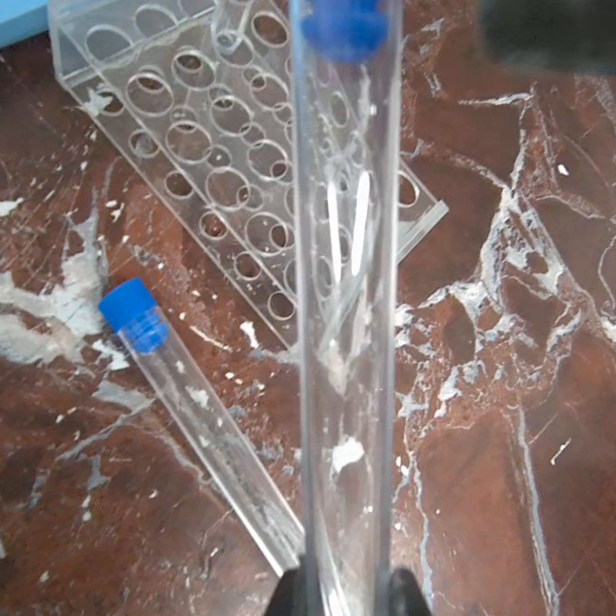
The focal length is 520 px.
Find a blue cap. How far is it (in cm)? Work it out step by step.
Pixel: (132, 313)
Opposite edges: (116, 287), (155, 349)
Apparent span = sqrt((155 - 116)**2 + (349 - 287)**2) = 73 px
Physical span ~ 2.2 cm
Distance = focal length * physical span / apparent span = 520 * 2.2 / 73 = 15.7 cm
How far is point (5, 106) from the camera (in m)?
0.182
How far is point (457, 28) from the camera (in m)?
0.297
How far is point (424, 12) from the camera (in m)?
0.289
